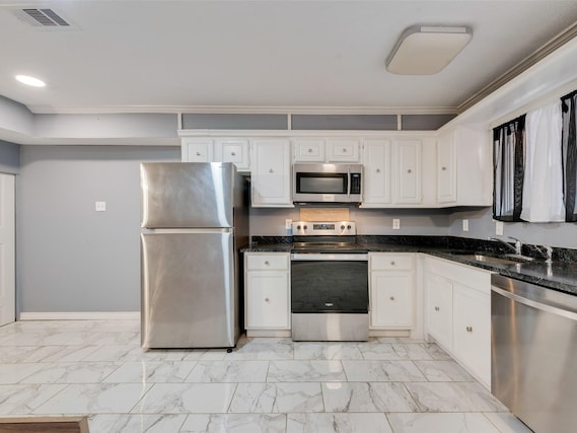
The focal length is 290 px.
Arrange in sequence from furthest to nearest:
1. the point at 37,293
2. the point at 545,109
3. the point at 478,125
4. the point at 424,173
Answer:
the point at 37,293
the point at 424,173
the point at 478,125
the point at 545,109

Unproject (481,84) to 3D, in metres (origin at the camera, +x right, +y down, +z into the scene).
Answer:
(1.74, -1.19, 2.51)

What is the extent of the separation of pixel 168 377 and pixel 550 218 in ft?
9.81

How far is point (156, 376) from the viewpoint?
7.40 ft

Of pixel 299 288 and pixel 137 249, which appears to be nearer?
pixel 299 288

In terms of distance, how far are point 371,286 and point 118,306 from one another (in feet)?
9.76

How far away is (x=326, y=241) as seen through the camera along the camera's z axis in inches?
131

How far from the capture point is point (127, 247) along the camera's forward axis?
3.54 meters

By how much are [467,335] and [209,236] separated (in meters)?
2.20

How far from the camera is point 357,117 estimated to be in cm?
317

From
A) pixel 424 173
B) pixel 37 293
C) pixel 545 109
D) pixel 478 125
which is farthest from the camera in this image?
pixel 37 293

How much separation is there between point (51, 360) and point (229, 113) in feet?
9.21

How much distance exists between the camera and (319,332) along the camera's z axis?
2.77 meters

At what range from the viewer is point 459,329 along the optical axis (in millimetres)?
2135

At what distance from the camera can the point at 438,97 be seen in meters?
2.83

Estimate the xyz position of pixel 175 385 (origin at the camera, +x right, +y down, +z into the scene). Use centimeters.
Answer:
(-81, 122, 212)

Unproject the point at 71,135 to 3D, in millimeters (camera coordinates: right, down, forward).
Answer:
(-2361, -887, 3262)

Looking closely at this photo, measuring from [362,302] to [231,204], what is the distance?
1554 millimetres

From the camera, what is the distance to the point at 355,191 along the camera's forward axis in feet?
9.81

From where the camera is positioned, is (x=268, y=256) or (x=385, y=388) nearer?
(x=385, y=388)

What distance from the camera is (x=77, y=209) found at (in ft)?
11.8

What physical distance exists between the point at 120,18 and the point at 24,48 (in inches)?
35.3

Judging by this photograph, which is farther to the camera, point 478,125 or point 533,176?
point 478,125
